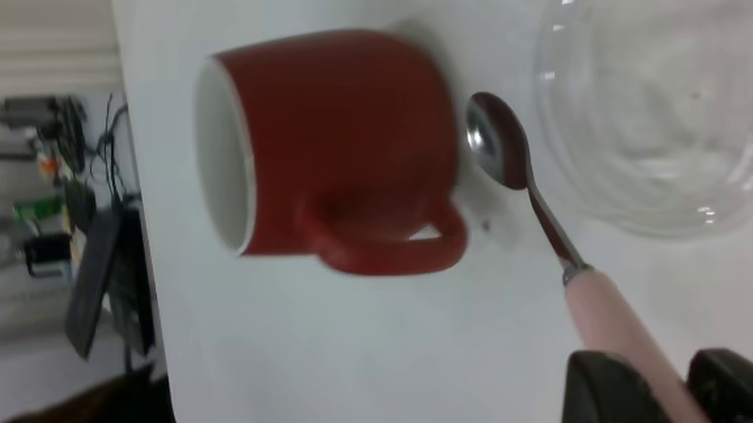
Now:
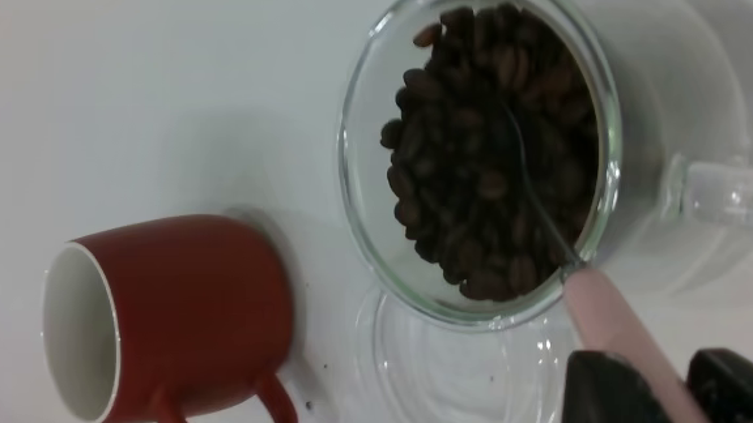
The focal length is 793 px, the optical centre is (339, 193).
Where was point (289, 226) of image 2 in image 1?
[437, 26]
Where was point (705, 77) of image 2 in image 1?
out of view
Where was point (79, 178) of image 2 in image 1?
hidden
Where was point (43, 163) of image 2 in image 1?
hidden
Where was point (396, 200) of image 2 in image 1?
out of view
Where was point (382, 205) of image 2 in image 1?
out of view
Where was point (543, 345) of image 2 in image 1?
out of view
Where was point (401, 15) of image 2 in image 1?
out of view
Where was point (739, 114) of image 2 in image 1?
out of view
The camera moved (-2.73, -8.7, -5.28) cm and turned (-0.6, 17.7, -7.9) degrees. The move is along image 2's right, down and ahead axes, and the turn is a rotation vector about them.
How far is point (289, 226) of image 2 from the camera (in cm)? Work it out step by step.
Same point in image 1: (437, 26)
Lens distortion: small
Without the rotation = (437, 26) rotated by (0.6, -17.7, 7.9) degrees = (214, 14)
Disparity in y = 14 - 226 = -212 px
Pixels from centre = 14 - 193 = -179 px
Depth = (focal length × move down - pixels from centre × move ahead) / disparity = (793 × (-8.7) - (-179) × (-5.28)) / (-212) = (-6899.1 - 945.12) / (-212) = -7844.22 / (-212) = 37.0 cm
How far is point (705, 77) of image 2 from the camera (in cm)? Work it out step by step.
Same point in image 1: out of view, so can't triangulate
Depth ≈ 22.7 cm
